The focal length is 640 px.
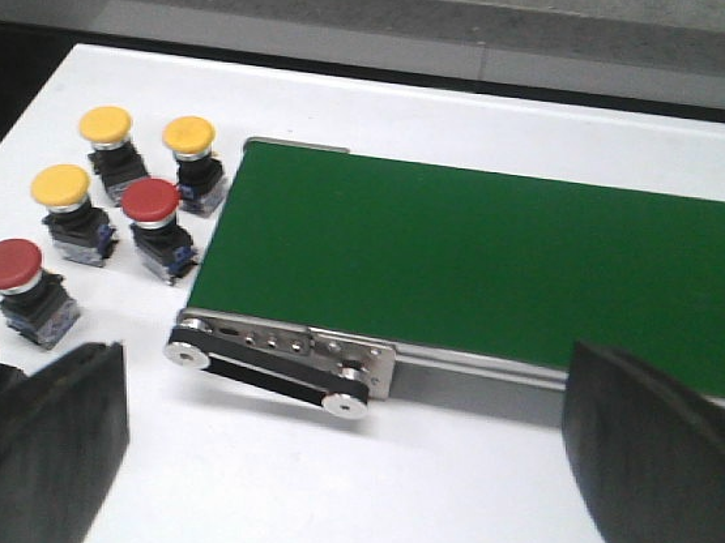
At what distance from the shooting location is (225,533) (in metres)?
0.38

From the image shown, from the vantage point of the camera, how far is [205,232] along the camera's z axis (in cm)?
50.2

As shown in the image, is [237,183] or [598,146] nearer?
[237,183]

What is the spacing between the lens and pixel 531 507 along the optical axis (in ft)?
1.29

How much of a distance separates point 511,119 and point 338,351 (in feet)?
1.06

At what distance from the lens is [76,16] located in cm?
62.8

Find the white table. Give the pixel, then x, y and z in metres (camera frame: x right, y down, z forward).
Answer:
[456,503], at (0.056, 0.137, 0.391)

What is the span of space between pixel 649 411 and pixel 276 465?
1.114 ft

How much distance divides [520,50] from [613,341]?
0.31 meters

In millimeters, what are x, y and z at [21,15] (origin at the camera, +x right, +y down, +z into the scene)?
(-348, -262, 640)

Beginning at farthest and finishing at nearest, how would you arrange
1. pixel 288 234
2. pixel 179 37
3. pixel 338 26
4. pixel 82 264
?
pixel 179 37, pixel 338 26, pixel 82 264, pixel 288 234

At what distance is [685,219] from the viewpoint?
0.44 meters

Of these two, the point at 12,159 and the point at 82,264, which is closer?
the point at 82,264

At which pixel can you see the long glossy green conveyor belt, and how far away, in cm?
[481, 261], 41.1 cm

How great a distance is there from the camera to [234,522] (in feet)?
1.24

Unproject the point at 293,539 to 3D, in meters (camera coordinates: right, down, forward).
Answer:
(-0.040, 0.153, 0.376)

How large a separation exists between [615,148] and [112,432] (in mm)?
562

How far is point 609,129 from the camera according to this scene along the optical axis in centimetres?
59.1

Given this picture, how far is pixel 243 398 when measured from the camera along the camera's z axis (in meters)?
0.42
